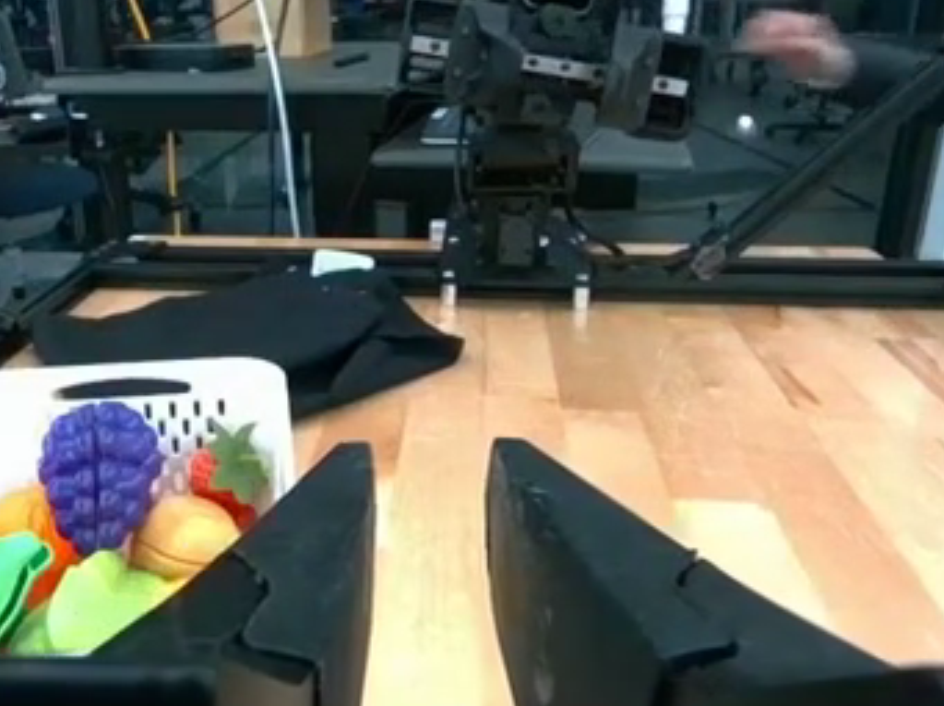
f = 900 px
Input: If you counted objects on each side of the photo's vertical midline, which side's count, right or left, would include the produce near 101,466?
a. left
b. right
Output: a
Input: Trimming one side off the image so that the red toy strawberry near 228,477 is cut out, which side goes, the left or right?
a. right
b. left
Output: b
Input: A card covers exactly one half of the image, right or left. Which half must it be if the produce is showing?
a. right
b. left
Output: a
